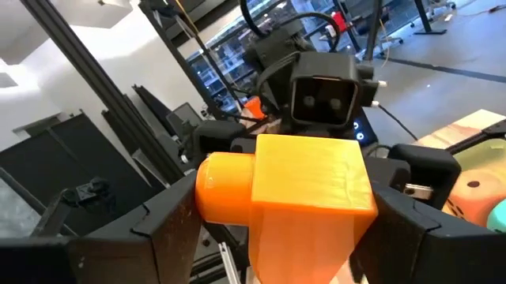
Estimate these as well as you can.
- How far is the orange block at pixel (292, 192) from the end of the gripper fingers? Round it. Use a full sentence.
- The orange block at pixel (292, 192) sits 3 cm from the gripper's fingertips.
